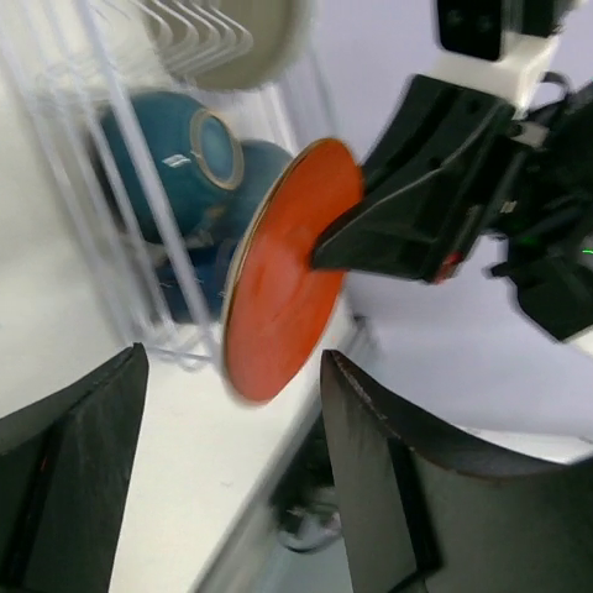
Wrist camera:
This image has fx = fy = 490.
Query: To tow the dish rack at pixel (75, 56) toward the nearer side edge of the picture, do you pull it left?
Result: yes
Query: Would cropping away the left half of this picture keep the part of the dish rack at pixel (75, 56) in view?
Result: no
